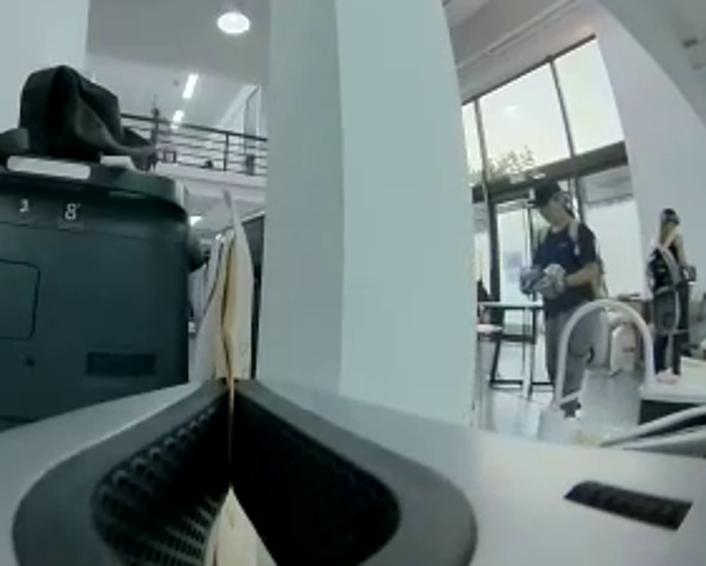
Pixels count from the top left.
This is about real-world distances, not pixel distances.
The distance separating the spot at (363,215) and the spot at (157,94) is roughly 662.5cm.
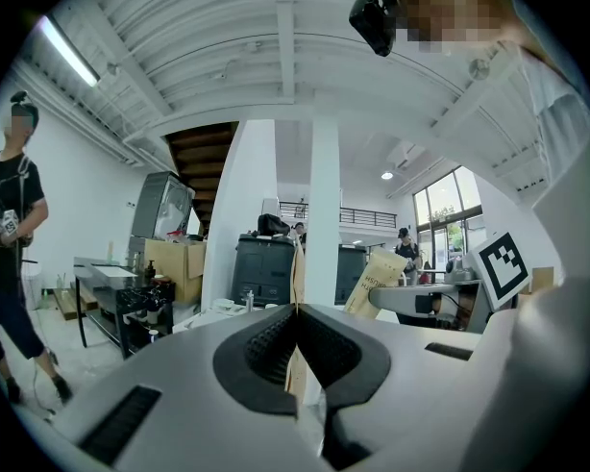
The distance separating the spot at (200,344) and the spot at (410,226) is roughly 862.1cm.
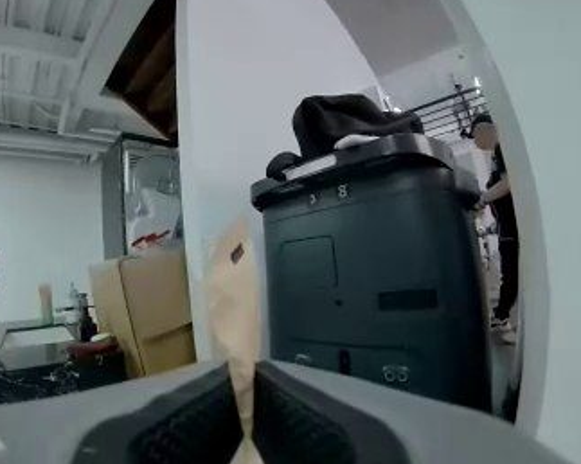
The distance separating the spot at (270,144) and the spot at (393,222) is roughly 79.5cm.
